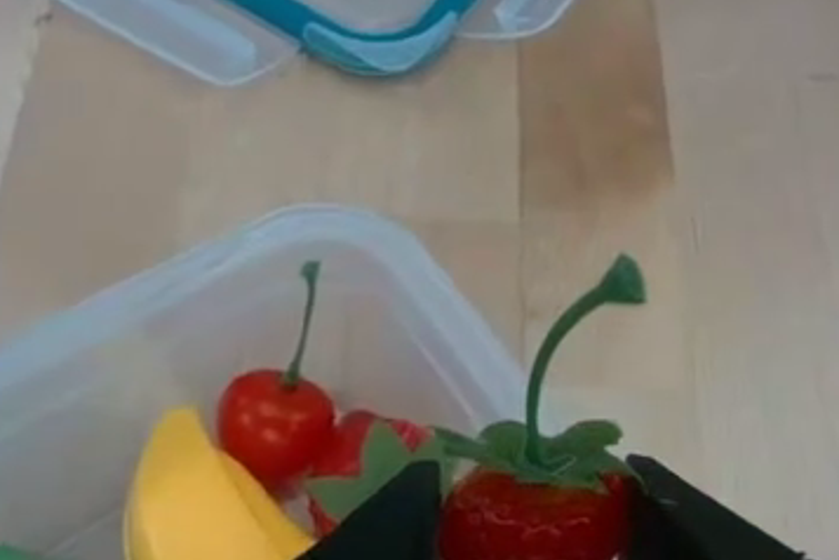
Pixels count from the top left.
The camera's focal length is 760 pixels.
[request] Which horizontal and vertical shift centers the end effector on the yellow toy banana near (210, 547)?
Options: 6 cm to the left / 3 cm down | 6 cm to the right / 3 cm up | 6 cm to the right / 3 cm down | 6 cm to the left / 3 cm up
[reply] 6 cm to the left / 3 cm down
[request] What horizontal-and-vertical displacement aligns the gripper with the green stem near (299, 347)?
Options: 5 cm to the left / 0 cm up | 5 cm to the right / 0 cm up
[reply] 5 cm to the left / 0 cm up
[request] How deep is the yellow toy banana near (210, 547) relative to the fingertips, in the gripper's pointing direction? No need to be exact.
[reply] 3 cm
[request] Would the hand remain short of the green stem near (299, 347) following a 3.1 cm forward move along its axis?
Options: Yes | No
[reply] Yes
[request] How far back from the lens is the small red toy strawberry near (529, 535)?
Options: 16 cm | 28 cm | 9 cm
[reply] 9 cm
